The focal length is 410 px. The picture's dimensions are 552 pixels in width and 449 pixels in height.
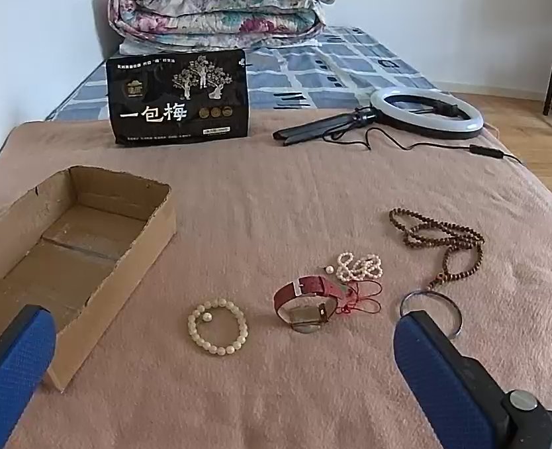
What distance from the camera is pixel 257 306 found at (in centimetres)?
39.8

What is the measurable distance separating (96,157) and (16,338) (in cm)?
60.3

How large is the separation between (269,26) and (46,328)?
51.67 inches

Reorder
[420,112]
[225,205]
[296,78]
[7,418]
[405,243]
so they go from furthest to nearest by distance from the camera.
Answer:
[296,78] > [420,112] > [225,205] > [405,243] > [7,418]

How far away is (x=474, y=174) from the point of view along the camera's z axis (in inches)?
24.26

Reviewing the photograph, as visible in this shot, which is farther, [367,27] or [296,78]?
[367,27]

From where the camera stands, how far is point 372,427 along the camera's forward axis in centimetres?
29.8

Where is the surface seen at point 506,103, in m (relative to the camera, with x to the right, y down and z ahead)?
(1.235, -0.601, 1.848)

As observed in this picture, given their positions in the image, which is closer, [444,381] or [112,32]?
[444,381]

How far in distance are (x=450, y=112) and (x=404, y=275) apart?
53.5 cm

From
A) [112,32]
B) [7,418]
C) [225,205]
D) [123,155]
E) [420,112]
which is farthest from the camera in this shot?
[112,32]

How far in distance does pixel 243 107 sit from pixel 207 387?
47.8 centimetres

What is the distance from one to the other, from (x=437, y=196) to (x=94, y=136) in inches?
23.15

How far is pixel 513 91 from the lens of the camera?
6.317ft

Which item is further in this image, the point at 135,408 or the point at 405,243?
the point at 405,243

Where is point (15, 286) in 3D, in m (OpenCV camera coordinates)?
(-0.283, 0.074, 0.382)

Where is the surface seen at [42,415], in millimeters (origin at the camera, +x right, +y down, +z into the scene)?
(-193, 169, 281)

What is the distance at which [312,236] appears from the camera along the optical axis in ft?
1.601

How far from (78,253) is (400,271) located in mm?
366

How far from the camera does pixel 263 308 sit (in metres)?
0.396

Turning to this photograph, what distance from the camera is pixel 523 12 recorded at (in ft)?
5.436

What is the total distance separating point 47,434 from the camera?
268 millimetres

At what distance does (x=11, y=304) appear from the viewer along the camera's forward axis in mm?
361
